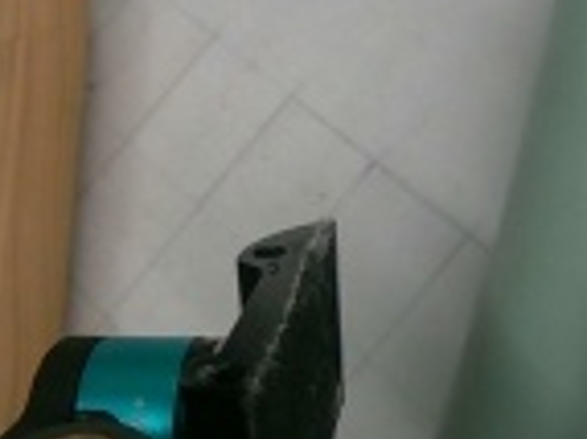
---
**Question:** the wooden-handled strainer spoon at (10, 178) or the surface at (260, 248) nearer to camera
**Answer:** the surface at (260, 248)

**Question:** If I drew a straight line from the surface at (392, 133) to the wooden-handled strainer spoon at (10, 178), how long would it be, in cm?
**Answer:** 5.8 cm

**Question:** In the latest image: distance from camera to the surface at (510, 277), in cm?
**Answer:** 10.7 cm

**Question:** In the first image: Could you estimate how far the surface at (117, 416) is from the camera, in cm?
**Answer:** 8.0 cm

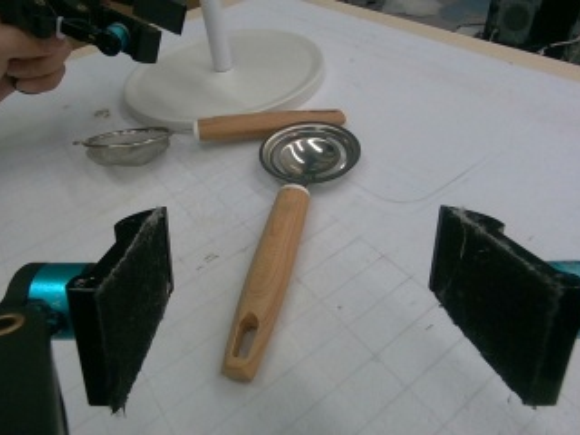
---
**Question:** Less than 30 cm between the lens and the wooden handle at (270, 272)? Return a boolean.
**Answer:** true

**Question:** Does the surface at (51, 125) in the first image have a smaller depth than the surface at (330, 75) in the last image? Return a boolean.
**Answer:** true

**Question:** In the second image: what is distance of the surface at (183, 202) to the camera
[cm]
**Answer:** 27.5 cm

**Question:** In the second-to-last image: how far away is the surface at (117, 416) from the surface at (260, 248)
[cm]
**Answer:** 2.5 cm

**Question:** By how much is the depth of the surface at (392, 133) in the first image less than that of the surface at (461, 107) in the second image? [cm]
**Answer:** 19.2 cm

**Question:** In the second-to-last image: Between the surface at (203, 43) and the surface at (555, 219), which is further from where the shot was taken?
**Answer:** the surface at (203, 43)

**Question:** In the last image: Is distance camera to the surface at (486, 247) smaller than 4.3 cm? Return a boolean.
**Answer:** false

